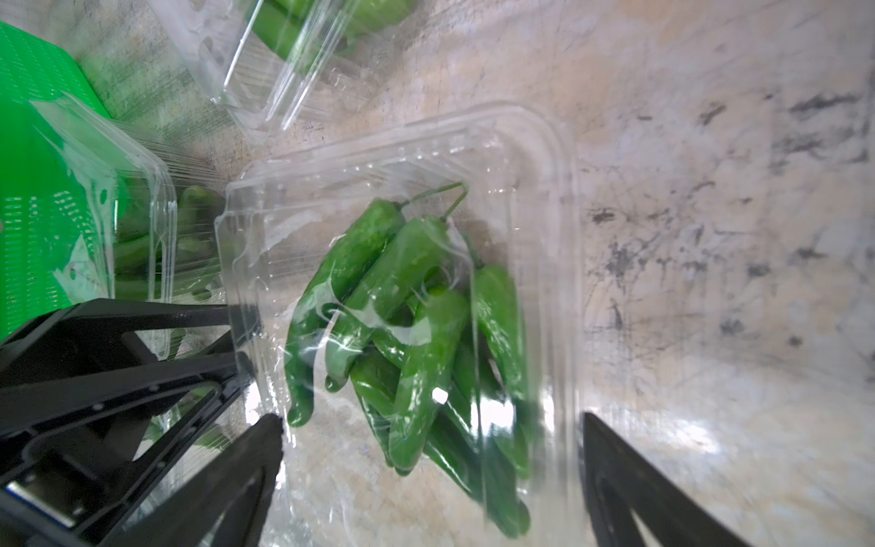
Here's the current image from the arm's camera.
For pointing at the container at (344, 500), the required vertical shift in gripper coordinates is down.
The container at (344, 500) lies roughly 179 millimetres from the fingertips.
